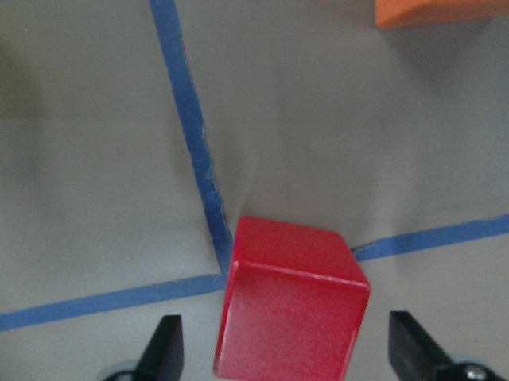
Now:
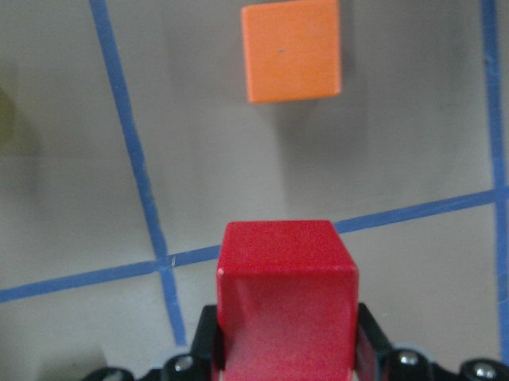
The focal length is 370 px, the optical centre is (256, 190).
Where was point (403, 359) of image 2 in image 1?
on the gripper
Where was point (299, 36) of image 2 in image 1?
out of view
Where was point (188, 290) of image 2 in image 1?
hidden
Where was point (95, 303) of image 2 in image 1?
[132, 333]
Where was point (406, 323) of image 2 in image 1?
out of view
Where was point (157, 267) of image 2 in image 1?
[221, 283]
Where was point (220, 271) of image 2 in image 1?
moved
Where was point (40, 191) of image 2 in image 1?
[46, 173]
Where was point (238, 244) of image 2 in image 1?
moved
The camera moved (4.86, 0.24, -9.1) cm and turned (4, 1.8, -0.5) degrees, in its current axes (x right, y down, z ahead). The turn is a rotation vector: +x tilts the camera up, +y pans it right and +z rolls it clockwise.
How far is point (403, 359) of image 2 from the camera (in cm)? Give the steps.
In image 1: it moves with the camera, so can't triangulate
Estimated depth: about 10.9 cm
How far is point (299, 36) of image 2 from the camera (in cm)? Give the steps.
In image 1: out of view, so can't triangulate
Estimated depth: about 19.1 cm
